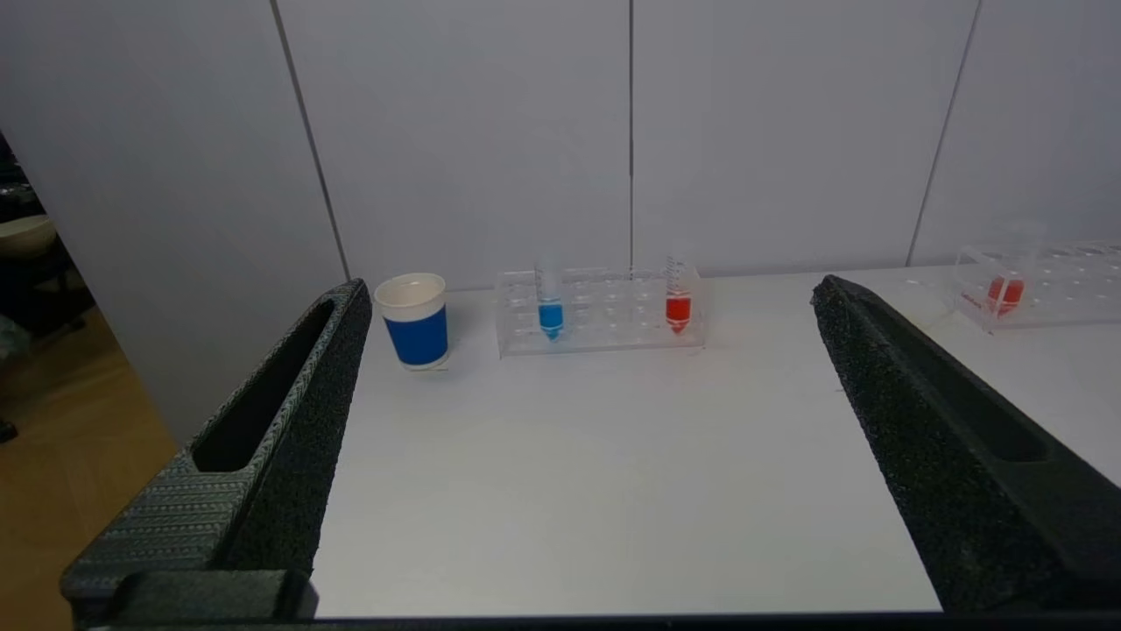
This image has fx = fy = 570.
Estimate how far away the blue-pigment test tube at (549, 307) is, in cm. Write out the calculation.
True span ≈ 10.7 cm
Edges: (545, 255), (553, 340)
Span in pixels = √((553 − 545)² + (340 − 255)²) = 85 px
Depth = focal length × true span / span in pixels = 570 × 10.7 / 85 = 71.8 cm
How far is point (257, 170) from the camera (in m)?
0.757
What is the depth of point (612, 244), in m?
0.791
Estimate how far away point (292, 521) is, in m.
0.081
